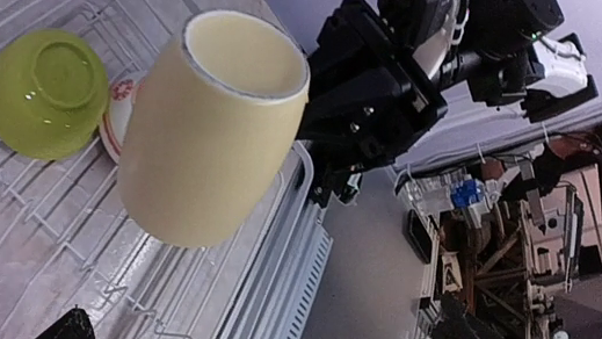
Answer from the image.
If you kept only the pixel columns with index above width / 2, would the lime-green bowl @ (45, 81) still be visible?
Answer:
no
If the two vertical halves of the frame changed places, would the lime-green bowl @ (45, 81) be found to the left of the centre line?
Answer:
no
